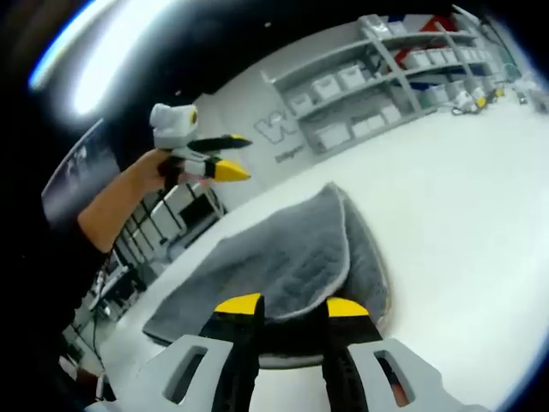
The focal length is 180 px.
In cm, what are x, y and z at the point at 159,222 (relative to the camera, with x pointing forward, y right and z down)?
(409.1, -344.0, 22.5)

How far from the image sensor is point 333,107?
2.254 m

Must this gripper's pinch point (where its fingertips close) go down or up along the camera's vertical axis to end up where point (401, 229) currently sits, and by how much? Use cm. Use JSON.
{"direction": "up", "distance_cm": 4.0}

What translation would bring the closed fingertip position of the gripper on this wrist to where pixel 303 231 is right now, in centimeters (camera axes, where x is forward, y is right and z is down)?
(13.0, 1.3, -3.1)

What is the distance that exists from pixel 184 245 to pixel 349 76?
2.867 metres

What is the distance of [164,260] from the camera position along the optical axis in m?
2.063

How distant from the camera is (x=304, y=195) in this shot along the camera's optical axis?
1.671 ft

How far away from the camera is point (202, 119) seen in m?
2.387

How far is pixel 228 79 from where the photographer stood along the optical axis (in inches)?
89.17

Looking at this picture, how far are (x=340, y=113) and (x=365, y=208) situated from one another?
258.9 cm

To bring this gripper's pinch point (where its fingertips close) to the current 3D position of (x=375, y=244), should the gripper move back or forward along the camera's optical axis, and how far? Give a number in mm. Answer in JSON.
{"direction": "forward", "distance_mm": 40}

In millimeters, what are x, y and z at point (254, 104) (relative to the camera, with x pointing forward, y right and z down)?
(2398, -489, -1695)

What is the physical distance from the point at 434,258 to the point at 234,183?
2810 millimetres

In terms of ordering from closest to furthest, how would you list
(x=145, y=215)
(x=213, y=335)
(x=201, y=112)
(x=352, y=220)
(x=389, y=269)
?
1. (x=213, y=335)
2. (x=389, y=269)
3. (x=352, y=220)
4. (x=201, y=112)
5. (x=145, y=215)

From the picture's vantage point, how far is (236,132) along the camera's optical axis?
2.571m

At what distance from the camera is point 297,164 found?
2667mm

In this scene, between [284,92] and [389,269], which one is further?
[284,92]

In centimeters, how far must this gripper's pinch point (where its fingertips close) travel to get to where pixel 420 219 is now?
14.1

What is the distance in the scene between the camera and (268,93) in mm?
2314

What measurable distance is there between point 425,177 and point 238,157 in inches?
104.84

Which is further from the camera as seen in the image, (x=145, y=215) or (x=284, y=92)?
(x=145, y=215)

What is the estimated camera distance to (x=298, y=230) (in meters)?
0.270

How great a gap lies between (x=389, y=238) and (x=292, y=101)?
2242mm

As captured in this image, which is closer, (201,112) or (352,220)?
(352,220)

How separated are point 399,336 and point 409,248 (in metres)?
0.082

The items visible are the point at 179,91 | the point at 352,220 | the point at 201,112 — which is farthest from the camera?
the point at 201,112

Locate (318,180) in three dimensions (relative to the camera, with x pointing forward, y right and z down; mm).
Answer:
(588, 108, -112)
